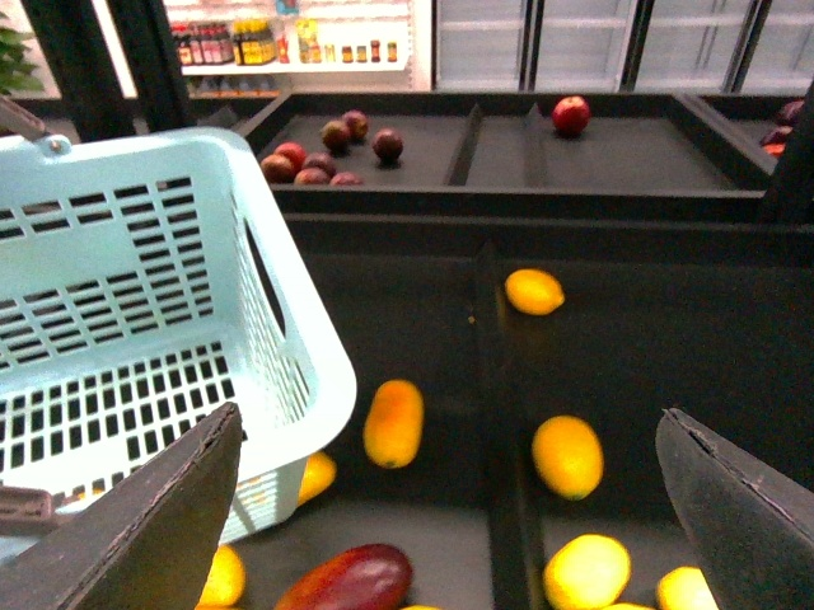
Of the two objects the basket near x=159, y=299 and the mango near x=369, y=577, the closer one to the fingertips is the mango.
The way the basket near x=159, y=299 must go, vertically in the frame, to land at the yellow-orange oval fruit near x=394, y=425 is down.
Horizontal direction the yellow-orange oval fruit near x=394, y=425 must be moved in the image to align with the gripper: right.
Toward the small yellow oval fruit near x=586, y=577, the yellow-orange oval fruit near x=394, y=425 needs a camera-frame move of 155 mm to the right, 93 mm down and 126 mm back.
